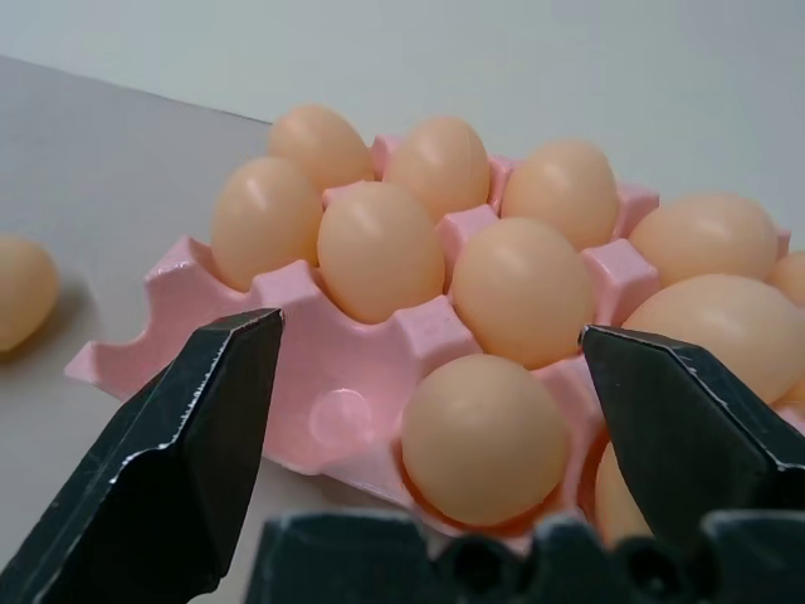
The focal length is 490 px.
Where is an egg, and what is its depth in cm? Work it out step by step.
Pixel: (484, 441)
Opposite edges: (441, 366), (521, 513)
Size in pixels = sqrt((521 - 441)**2 + (513 - 366)**2) = 167 px
Physical size ~ 3.8 cm
Distance = focal length * physical size / size in pixels = 490 * 3.8 / 167 = 11.1 cm
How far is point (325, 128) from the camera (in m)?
0.198
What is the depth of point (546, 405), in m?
0.111
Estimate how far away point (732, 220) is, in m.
0.153
